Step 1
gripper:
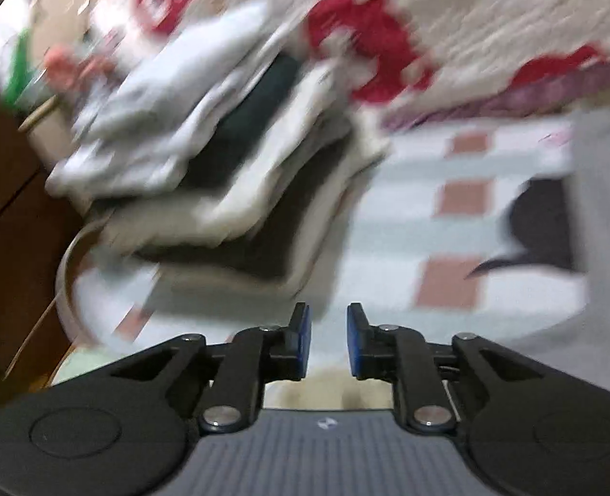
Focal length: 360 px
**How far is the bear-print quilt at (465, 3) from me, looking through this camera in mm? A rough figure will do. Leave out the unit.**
415

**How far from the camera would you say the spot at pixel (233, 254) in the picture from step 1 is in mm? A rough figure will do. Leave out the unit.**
378

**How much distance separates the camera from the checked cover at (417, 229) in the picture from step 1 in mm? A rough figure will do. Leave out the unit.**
430

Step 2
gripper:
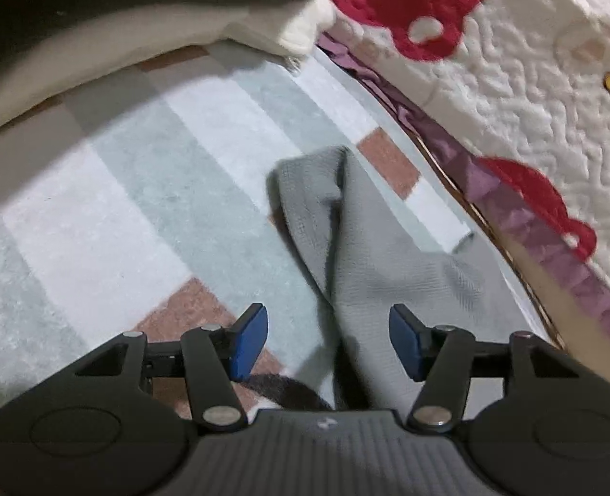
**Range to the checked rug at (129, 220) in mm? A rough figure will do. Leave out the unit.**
175

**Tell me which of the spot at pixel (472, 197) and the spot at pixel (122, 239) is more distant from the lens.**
spot at pixel (472, 197)

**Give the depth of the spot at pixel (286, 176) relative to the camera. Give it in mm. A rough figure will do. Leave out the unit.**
230

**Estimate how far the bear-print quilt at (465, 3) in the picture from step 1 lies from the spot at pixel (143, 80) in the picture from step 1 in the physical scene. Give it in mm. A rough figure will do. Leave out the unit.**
473

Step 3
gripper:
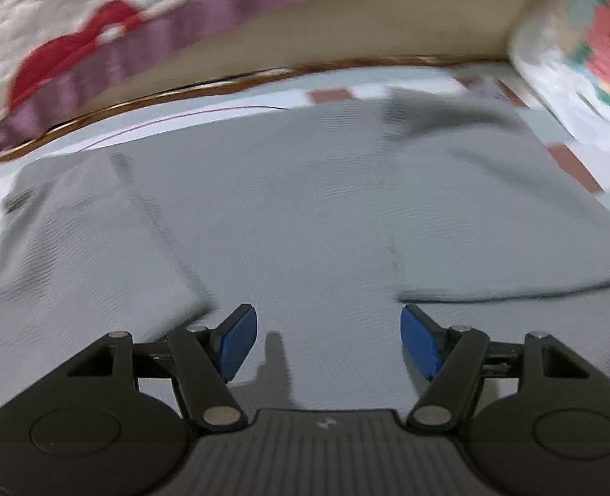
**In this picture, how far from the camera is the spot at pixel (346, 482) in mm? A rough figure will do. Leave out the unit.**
47

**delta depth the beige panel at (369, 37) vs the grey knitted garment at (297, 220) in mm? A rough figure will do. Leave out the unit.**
111

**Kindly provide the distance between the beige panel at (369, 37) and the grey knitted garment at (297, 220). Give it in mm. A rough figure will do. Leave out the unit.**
259

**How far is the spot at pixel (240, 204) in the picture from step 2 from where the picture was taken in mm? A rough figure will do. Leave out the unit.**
220

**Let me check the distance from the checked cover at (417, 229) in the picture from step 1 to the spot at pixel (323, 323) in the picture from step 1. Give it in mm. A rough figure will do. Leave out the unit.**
164

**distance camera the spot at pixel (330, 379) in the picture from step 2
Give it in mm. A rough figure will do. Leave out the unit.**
201

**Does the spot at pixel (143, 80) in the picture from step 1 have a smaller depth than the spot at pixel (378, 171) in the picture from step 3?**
no

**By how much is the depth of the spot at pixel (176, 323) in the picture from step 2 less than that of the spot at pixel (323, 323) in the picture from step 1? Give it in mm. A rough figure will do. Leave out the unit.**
222

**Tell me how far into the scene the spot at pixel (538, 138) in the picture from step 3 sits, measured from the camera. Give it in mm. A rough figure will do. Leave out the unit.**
302

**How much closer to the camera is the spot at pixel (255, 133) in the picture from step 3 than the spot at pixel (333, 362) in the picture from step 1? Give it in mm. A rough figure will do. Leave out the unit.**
52

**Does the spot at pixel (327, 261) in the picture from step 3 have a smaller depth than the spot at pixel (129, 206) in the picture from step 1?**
yes

